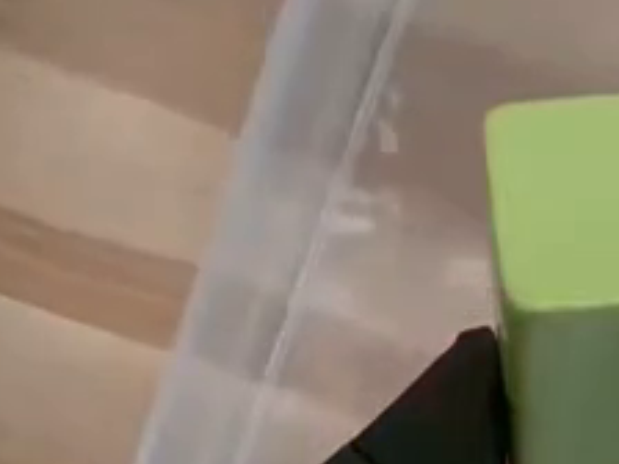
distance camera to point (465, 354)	97 mm
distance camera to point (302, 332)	181 mm
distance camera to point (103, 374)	191 mm
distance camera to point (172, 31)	169 mm
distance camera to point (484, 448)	84 mm
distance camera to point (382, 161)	168 mm
